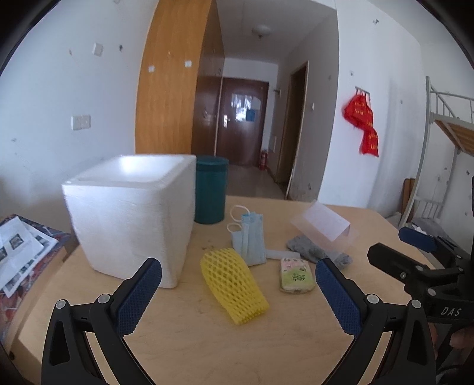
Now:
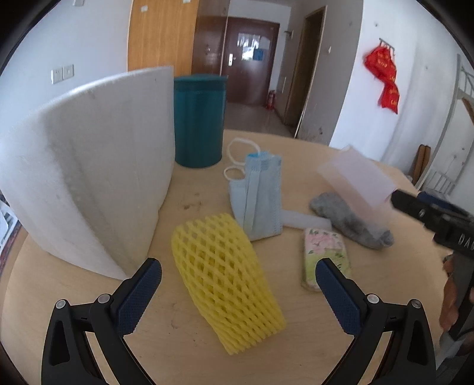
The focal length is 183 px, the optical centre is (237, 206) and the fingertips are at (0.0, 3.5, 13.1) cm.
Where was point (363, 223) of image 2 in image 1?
[323, 251]
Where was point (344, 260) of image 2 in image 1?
[307, 273]
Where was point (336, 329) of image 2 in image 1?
[306, 315]
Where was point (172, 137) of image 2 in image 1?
[193, 206]
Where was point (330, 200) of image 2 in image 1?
[300, 240]
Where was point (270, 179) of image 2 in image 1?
[256, 229]
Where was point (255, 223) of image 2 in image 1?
[248, 257]
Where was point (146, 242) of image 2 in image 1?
[180, 267]
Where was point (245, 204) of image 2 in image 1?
[241, 246]
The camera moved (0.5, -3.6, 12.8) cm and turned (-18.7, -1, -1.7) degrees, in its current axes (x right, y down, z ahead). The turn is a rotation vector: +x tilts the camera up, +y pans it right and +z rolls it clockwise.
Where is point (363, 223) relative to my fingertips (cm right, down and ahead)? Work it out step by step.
Same point in image 1: (323, 251)
Lens distortion: too large to triangulate
Depth by eye ≈ 20.7 cm
Right of the camera ≈ 17.2 cm
Down from the camera ≈ 2.4 cm
Offset = (right, down, depth) - fingertips = (17.2, 2.4, 20.7) - (0.0, 3.5, 13.1) = (17.2, -1.1, 7.6) cm
Is that point where the fingertips would close? no
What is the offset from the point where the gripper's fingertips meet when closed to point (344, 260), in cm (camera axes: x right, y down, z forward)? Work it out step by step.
Same point in image 1: (307, 273)
Lens distortion: significant, but it mostly cancels in the depth
Corrected for the turn = (307, 273) rotated by (18.7, 1, 1.7) degrees = (305, 213)
Parallax in y = 213 - 260 = -47 px
Pixels from centre = 213 - 206 = 7 px
Depth = (focal length · move down - pixels from centre · move ahead) / parallax = (183 · (-3.6) - 7 · 12.8) / (-47) = (-658.8 - 89.6) / (-47) = -748.4 / (-47) = 15.9 cm
Right of the camera ≈ 11.0 cm
Down from the camera ≈ 5.6 cm
Offset = (right, down, depth) - fingertips = (11.0, 5.6, 15.9) - (0.0, 3.5, 13.1) = (11.0, 2.1, 2.8) cm
Is that point where the fingertips would close? no
